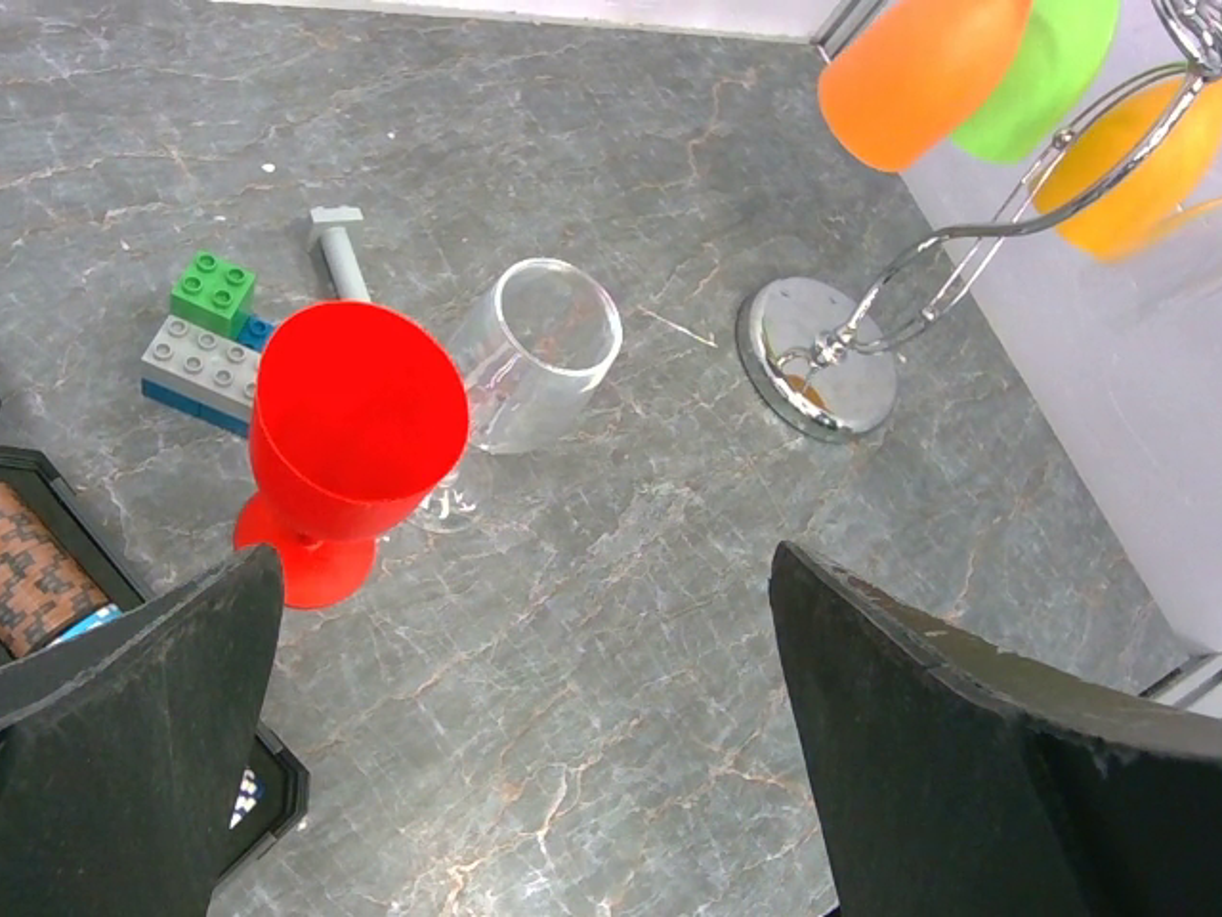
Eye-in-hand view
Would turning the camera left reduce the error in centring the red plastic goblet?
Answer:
yes
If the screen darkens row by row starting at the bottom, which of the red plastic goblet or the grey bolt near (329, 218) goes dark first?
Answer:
the red plastic goblet
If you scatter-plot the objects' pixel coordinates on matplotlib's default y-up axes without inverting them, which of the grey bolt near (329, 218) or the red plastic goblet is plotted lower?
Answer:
the grey bolt
